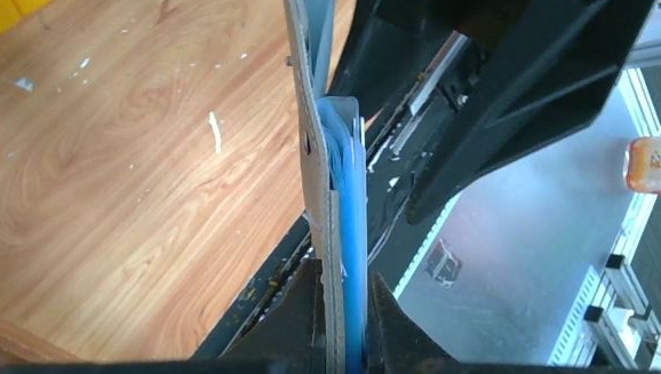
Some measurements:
In this image, the depth of point x=431, y=130 is roughly 0.573 m.
By my estimate, point x=512, y=335 is 0.676 m from the camera.
Seen from the camera, point x=395, y=174 lies at a depth of 0.539 m.
From the lens, point x=385, y=132 is about 0.532 m away.
